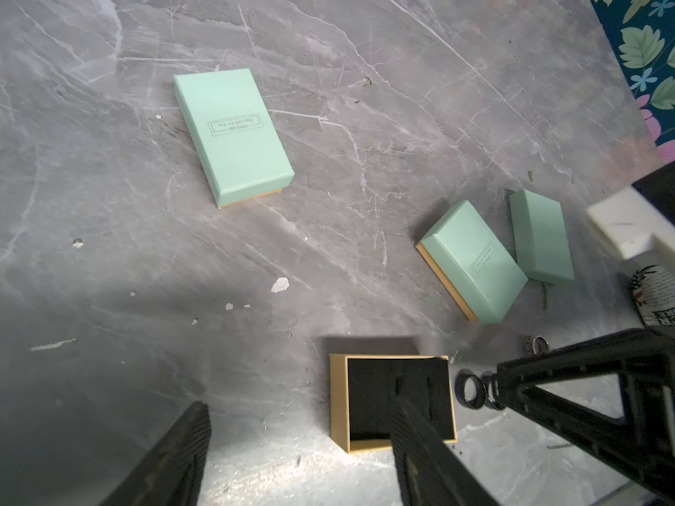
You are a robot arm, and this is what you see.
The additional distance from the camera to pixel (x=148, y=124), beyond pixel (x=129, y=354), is 4cm.
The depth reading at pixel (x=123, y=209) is 16cm.
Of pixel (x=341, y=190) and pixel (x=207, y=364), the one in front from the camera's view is pixel (x=207, y=364).
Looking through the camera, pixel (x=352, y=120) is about 25cm away.
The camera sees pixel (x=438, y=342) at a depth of 23cm.
